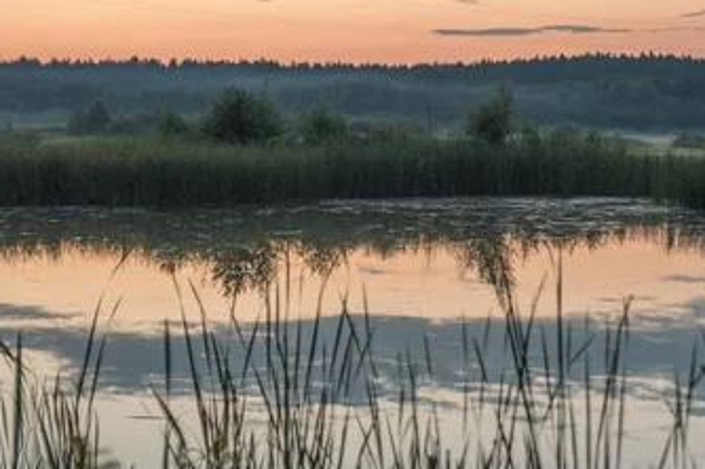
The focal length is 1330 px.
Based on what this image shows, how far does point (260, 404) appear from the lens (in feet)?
19.8

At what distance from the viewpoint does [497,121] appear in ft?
73.5

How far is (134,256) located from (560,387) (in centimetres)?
967

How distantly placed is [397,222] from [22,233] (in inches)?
159

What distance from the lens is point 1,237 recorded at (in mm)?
13907

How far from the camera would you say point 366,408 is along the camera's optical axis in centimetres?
596

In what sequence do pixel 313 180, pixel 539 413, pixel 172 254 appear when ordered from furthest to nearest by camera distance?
1. pixel 313 180
2. pixel 172 254
3. pixel 539 413

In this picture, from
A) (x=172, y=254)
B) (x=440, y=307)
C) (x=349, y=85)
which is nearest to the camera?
(x=440, y=307)

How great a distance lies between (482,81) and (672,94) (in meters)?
9.45

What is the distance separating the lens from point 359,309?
8.95 m

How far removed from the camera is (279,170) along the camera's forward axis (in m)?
18.6

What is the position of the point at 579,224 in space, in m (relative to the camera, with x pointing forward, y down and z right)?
(14.65, -0.10, 2.52)

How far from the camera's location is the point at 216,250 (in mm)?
12312

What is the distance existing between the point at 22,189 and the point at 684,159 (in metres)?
9.25

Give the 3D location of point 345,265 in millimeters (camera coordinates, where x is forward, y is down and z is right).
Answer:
(11191, 256, -60)

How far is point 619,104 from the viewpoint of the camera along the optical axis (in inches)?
2550

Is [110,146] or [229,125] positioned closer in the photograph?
[110,146]

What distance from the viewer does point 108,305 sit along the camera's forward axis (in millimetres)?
9399

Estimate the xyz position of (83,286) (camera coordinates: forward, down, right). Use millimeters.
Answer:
(10505, 398, -2080)

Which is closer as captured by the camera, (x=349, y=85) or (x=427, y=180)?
(x=427, y=180)

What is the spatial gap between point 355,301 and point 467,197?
988 centimetres

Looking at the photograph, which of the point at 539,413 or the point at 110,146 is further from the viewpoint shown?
the point at 110,146

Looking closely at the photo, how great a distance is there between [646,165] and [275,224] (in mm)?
7027
